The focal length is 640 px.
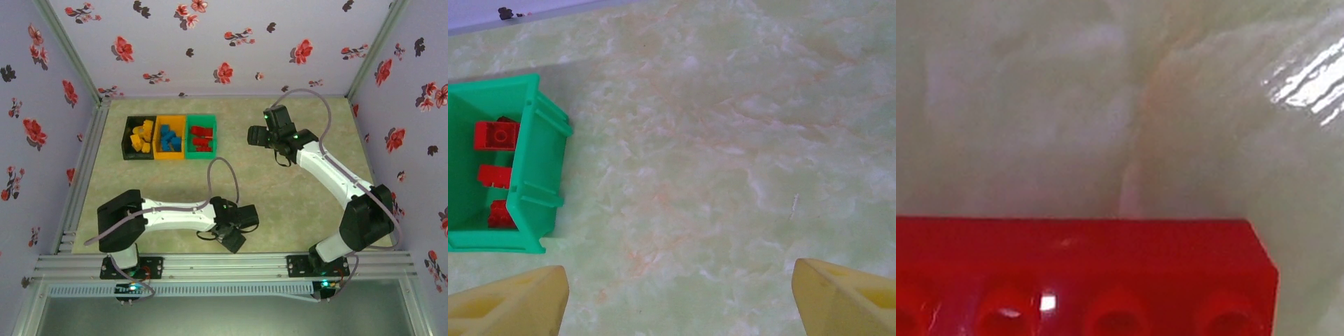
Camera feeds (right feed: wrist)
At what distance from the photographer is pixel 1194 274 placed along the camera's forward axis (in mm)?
96

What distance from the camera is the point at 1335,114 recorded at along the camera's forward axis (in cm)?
10.8

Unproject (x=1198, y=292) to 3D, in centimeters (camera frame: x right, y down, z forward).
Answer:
(1.2, 1.9, 9.7)

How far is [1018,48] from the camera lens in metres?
0.102

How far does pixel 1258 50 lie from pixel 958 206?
56 millimetres

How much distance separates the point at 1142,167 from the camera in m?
0.109

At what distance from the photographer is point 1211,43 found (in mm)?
103

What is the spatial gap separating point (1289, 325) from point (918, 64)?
81 millimetres

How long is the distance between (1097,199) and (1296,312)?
43 mm

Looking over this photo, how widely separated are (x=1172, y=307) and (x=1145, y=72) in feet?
0.122

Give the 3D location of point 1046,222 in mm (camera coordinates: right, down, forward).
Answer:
(-13, 9, 109)

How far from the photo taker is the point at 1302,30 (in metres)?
0.103

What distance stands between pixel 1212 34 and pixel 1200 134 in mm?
16

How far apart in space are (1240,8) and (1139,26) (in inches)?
0.62

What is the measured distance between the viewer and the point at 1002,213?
110 millimetres

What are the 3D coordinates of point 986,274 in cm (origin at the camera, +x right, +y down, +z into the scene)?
(-2.0, 1.6, 9.4)

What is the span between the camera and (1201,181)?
11.0 cm

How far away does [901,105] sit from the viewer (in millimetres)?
103
